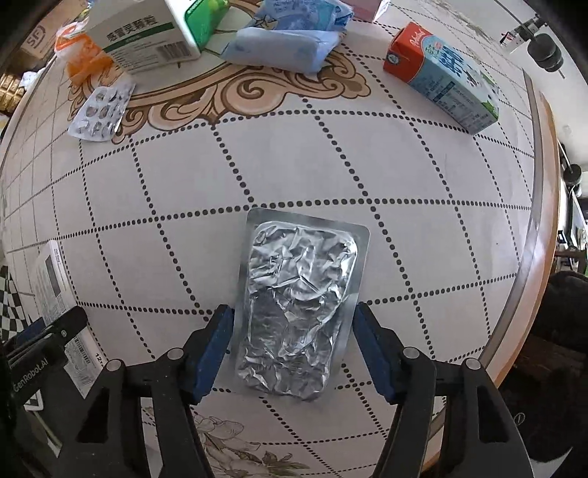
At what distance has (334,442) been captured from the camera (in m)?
0.138

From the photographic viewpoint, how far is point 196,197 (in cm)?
13.5

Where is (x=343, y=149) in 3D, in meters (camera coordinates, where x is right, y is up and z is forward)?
(0.032, 0.065, 0.133)

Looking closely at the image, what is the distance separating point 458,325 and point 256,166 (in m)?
0.193

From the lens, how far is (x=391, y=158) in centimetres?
13.3

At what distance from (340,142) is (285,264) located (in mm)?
86

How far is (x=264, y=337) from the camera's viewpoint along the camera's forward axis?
11.8cm

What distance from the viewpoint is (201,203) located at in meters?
0.135

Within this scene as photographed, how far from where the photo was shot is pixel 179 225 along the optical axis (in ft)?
0.443

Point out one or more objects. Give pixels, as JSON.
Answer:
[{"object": "blue packet", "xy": [290, 36]}, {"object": "green-striped white box", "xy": [142, 32]}, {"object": "empty clear blister sheet", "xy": [100, 110]}, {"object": "medicine box", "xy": [54, 289]}, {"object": "crumpled silver foil blister pack", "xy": [300, 305]}, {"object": "orange wrapper", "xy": [82, 54]}]

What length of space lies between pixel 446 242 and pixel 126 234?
0.234 metres

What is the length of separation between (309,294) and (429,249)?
0.090 m

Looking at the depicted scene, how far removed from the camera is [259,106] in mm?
133

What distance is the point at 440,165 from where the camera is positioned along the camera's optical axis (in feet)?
0.435

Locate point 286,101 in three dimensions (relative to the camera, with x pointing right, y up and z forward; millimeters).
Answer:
(-4, 103, 132)
